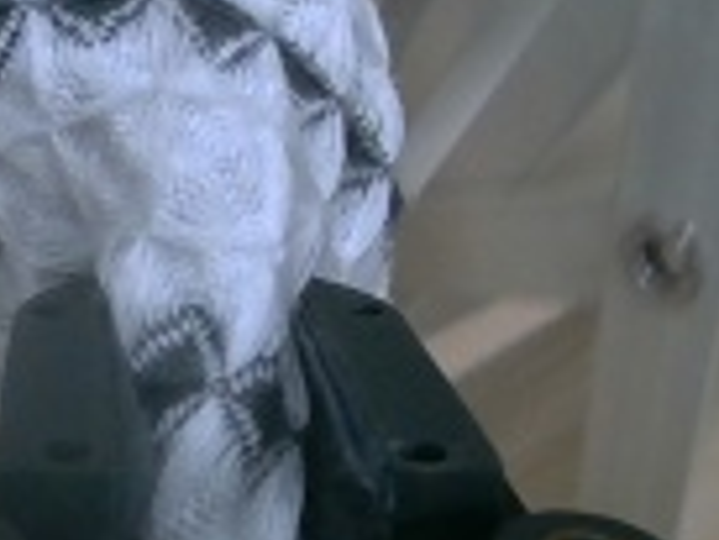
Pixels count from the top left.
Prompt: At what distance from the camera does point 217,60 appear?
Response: 95 mm

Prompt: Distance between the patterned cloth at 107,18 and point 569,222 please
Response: 66 mm

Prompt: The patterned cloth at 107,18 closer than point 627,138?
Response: Yes

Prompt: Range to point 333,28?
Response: 104 mm

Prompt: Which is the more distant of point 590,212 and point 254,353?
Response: Point 590,212

